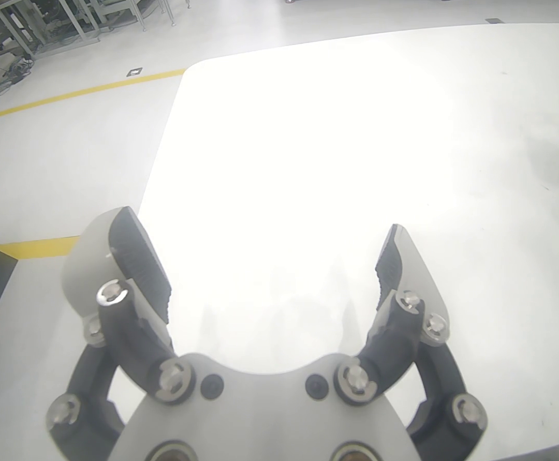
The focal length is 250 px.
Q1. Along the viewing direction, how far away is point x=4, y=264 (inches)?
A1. 40.8 inches

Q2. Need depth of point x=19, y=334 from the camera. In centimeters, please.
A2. 94.3 centimeters

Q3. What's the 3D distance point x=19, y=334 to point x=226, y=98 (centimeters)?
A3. 132.3 centimeters

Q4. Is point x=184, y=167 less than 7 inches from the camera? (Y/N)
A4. N

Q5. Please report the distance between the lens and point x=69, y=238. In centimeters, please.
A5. 117.2 centimeters

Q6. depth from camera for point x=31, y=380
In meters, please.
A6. 0.848 meters

